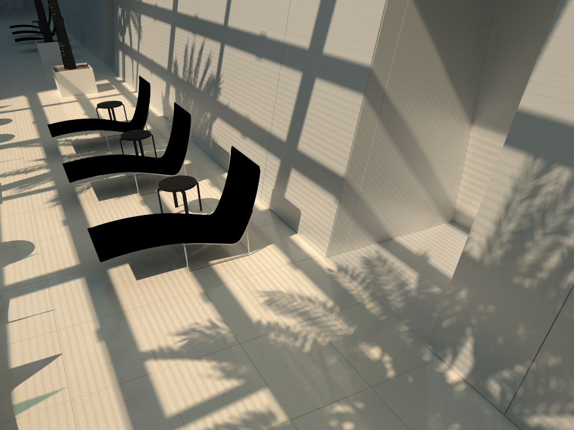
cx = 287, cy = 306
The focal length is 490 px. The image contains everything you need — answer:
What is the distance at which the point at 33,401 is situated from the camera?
4.41 meters

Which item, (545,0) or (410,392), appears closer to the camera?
(410,392)

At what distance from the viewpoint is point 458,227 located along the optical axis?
6.91m

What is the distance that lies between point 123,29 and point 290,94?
10.8m

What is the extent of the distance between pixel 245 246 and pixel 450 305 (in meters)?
3.04

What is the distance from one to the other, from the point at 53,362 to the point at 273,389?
87.3 inches

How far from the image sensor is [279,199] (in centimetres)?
722

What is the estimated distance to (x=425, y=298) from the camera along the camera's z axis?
18.1ft

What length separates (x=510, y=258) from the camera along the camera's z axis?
3936 mm

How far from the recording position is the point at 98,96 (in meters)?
13.7

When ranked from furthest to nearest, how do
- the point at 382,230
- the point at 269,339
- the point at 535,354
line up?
the point at 382,230, the point at 269,339, the point at 535,354

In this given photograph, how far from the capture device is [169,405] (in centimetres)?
432

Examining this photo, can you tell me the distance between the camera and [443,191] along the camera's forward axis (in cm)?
664

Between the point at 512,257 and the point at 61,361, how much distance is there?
4237mm

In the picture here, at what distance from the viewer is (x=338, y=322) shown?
17.1 ft

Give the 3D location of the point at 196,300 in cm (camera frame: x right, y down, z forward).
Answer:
(-104, -6, 561)

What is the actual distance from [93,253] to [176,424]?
3.38 metres

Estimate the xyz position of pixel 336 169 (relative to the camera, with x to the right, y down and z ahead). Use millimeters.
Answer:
(598, -1647, 5890)

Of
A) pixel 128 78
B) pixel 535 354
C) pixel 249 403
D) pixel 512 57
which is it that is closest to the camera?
pixel 535 354

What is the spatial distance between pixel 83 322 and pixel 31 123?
28.6 ft

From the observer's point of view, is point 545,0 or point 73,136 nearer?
point 545,0

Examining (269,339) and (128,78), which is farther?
(128,78)

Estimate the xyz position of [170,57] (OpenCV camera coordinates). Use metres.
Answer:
(-2.64, -5.61, 11.03)
